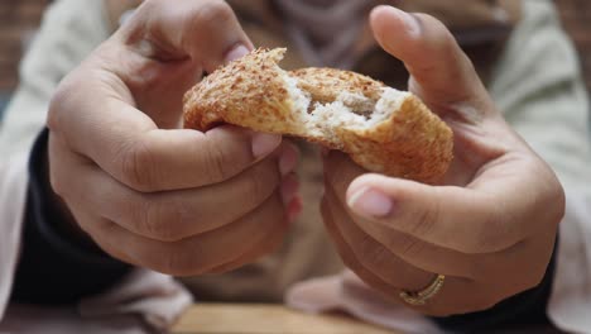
In real life, the torn bread is about ten centimetres long.
The depth at the torn bread is thirty-eight centimetres.
